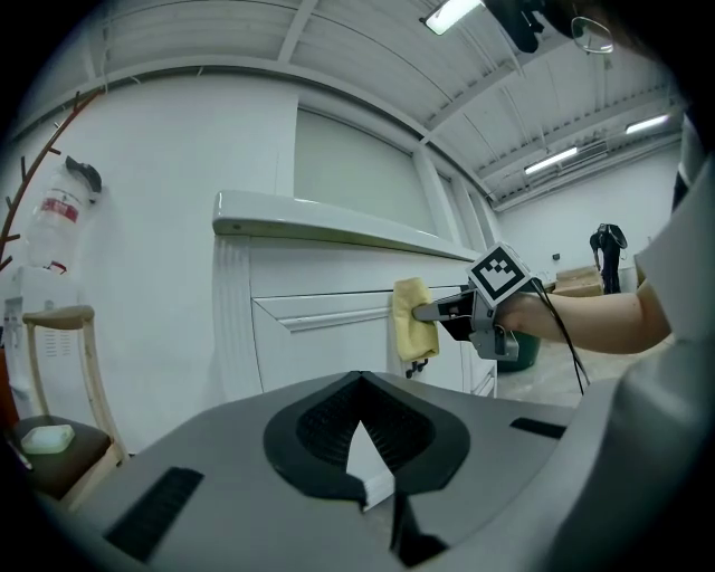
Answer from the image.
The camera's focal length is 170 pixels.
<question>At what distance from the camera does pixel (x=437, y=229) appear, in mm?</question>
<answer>Estimated at 1795 mm.</answer>
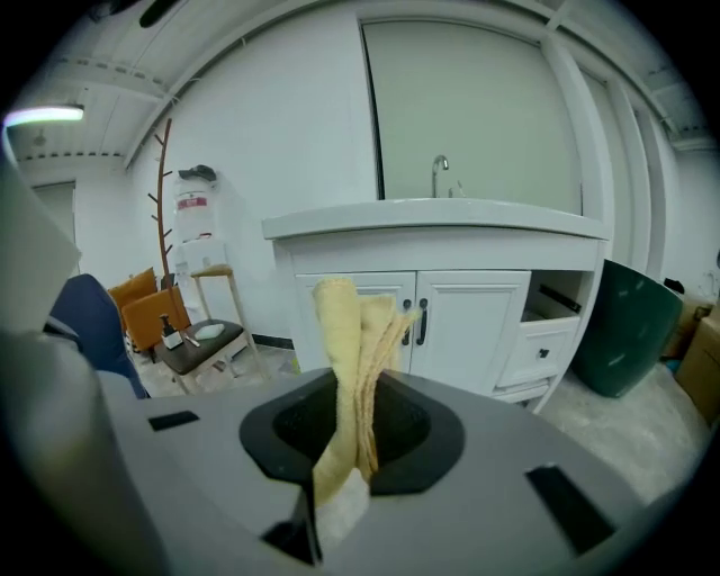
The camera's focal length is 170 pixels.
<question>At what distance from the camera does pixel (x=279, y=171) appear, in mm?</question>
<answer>Estimated at 803 mm.</answer>
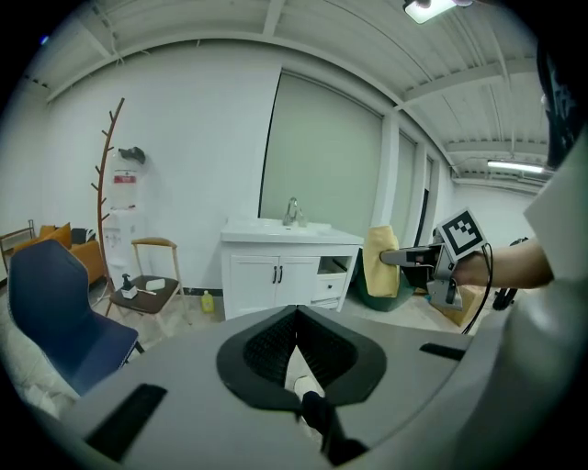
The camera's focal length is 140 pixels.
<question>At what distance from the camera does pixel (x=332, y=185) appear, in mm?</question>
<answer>Estimated at 1530 mm.</answer>
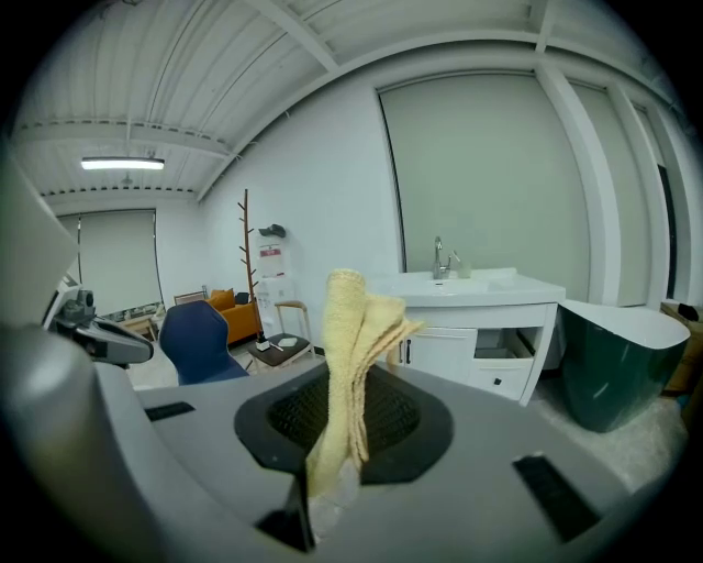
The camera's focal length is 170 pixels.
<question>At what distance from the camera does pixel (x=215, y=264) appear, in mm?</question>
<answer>Estimated at 2629 mm.</answer>
